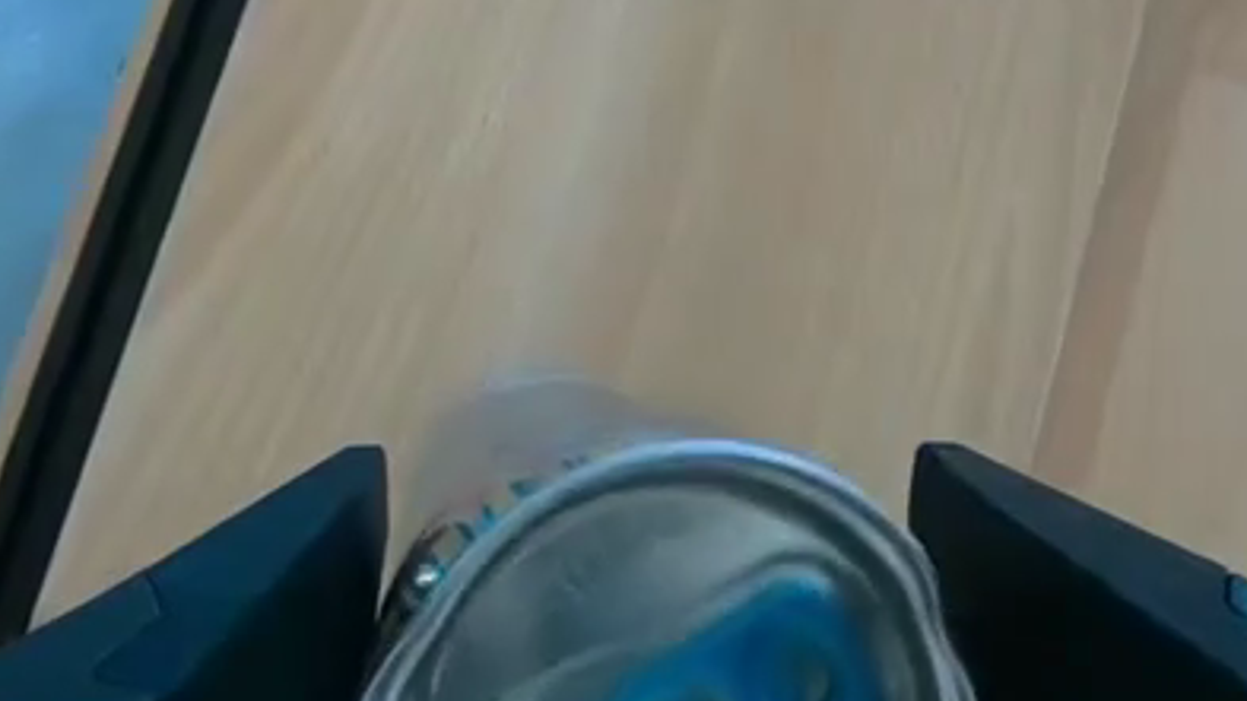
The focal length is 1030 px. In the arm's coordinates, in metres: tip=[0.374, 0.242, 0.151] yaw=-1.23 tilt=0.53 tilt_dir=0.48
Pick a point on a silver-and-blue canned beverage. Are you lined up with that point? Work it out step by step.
Silver-and-blue canned beverage: at (671, 693)
Spot straight below the gripper: (636, 488)
Error right in the picture ≈ 0.003 m
Error up in the picture ≈ -0.018 m
Picture right, in the arm's axes = (cos(yaw), sin(yaw)) = (cos(-1.23), sin(-1.23)) = (0.334, -0.942)
Picture up, in the arm's axes = (-sin(yaw), cos(yaw)) = (0.942, 0.334)
Move = error right × picture right + error up × picture up = 0.003 × (0.334, -0.942) + (-0.018) × (0.942, 0.334) = (-0.016, -0.009) m
Target = tip + move = (0.374, 0.242) + (-0.016, -0.009) = (0.358, 0.233) m
Distance to move = √((-0.016)² + (-0.009)²) = 0.018 m
Lined up (within 0.02 m)? 0.018 < 0.02, so yes
